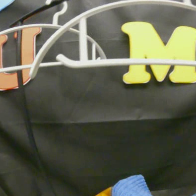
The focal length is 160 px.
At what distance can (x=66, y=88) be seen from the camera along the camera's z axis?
624 mm

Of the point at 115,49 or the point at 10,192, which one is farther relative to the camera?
the point at 10,192

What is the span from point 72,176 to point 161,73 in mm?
694

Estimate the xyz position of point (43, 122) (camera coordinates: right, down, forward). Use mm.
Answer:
(-238, 114, 650)

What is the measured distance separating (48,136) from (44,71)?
0.319m

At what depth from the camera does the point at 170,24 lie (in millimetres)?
565

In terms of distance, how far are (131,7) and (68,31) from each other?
28.2 cm

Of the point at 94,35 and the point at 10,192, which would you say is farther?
the point at 10,192

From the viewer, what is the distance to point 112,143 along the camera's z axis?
65.9 centimetres

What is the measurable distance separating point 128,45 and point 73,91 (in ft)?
0.974

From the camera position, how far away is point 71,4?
55.7 centimetres

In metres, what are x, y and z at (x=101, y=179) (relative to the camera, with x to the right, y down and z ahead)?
(0.009, 0.459, 0.698)

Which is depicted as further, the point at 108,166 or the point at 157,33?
the point at 108,166

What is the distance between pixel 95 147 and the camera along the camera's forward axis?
0.664 metres

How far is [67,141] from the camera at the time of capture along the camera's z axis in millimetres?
662

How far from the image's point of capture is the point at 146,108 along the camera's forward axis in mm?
645

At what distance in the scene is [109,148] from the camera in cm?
66.3

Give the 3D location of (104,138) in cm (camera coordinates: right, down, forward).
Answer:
(2.8, 19.3, 65.3)

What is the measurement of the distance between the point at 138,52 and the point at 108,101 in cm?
25.7

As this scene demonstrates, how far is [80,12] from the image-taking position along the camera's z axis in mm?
566

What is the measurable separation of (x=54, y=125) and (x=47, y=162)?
229mm
